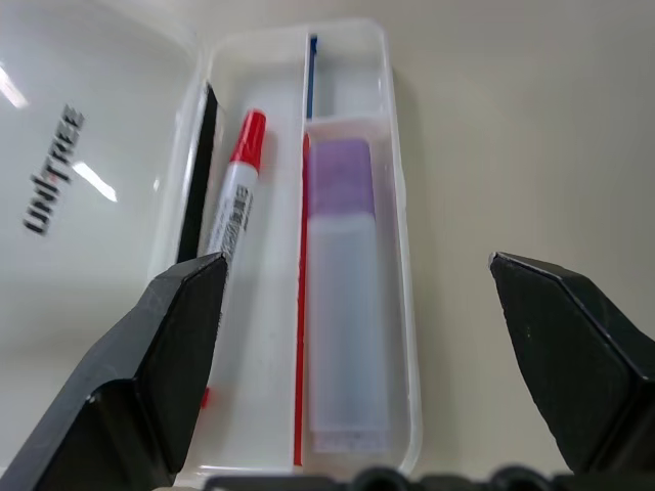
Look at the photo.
Is the surface at (375,356) nearer the camera than the surface at (597,289) is?
=> no
Distance of the thin red stick at (302,308) from the lens? Round it. Reply in plain English.
=> Somewhere near 0.15 m.
Range to the purple marker at (346,298)? Round it. Reply in plain English.
=> Maybe 0.15 m.
